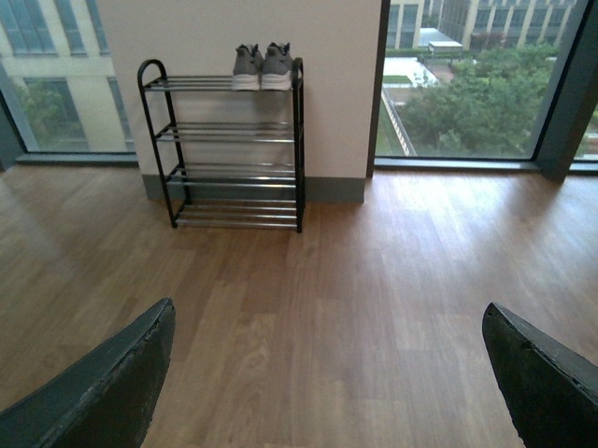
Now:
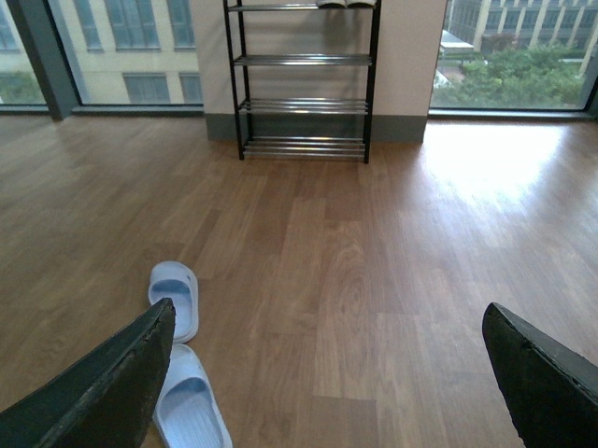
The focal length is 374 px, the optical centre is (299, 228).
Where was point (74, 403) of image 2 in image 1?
on the gripper
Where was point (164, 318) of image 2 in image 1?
on the gripper
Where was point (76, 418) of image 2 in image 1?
on the gripper
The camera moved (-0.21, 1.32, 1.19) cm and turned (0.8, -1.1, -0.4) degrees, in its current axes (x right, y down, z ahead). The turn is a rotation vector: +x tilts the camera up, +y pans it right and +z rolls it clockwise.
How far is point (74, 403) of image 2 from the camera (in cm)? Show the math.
In image 1: it moves with the camera, so can't triangulate
Estimated depth ≈ 6.3 cm
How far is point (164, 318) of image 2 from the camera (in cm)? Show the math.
In image 1: it moves with the camera, so can't triangulate
Estimated depth ≈ 9.1 cm
